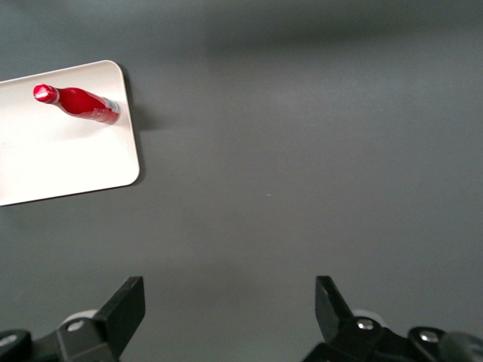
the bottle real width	4.9 cm
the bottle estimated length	16.8 cm
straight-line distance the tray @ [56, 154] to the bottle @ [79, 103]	21.4 cm
